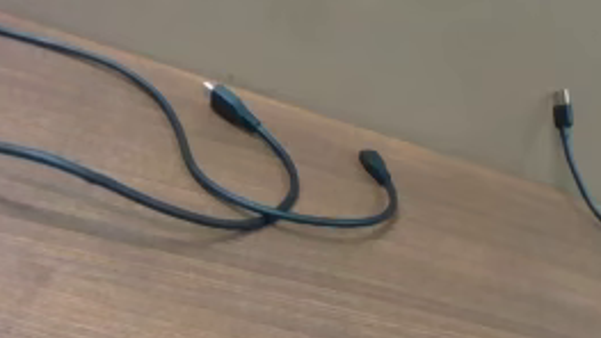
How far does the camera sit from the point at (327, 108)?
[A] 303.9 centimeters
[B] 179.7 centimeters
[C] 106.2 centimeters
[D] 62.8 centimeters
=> D
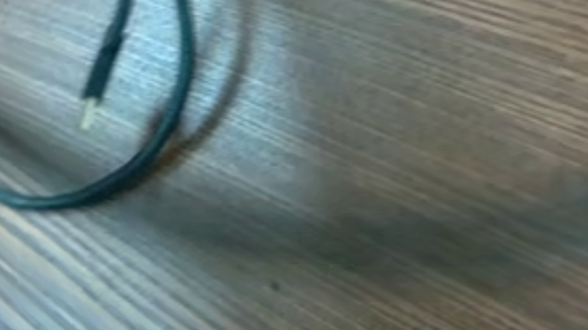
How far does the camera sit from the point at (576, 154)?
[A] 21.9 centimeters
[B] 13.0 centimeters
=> A
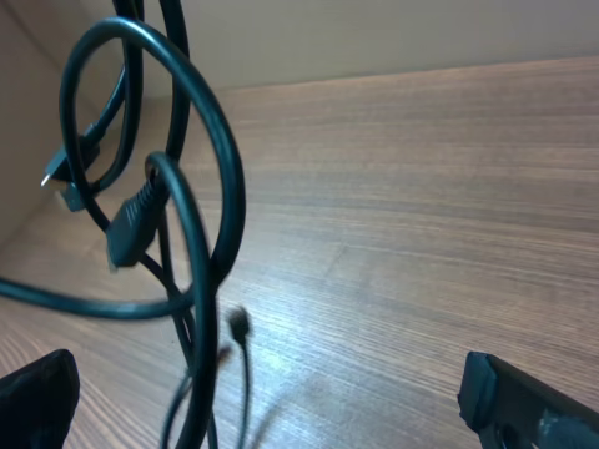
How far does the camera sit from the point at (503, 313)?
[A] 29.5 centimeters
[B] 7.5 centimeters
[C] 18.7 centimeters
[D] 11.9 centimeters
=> A
